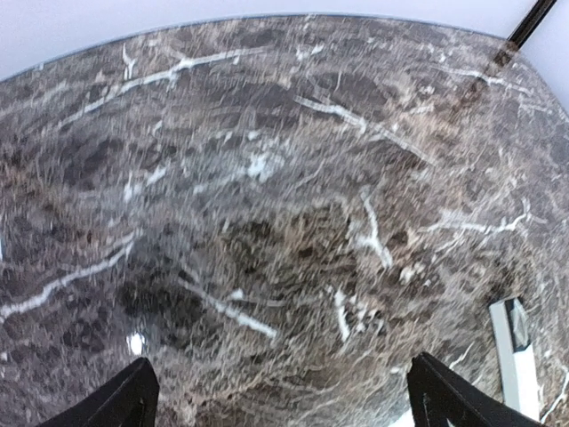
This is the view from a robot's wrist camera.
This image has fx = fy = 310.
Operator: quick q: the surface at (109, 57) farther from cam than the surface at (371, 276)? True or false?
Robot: True.
